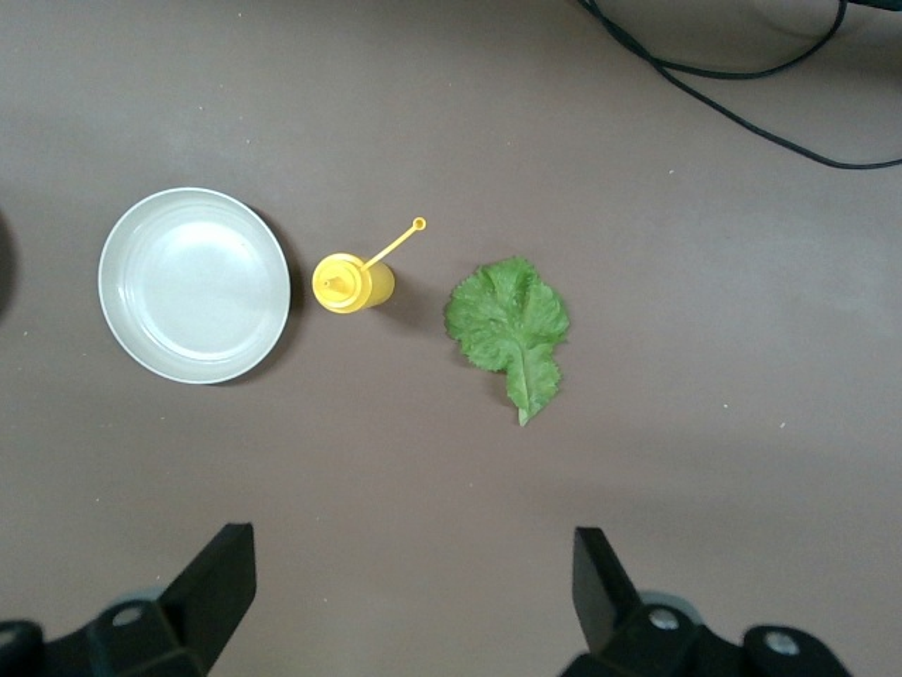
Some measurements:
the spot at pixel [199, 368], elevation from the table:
0.6 inches
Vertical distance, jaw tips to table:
16.3 inches
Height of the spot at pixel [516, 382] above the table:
0.8 inches
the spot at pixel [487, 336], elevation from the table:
0.7 inches
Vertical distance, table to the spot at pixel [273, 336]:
0.7 inches
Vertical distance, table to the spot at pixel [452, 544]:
0.0 inches
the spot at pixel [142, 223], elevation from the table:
0.6 inches
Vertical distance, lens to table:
22.4 inches
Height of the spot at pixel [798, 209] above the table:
0.0 inches
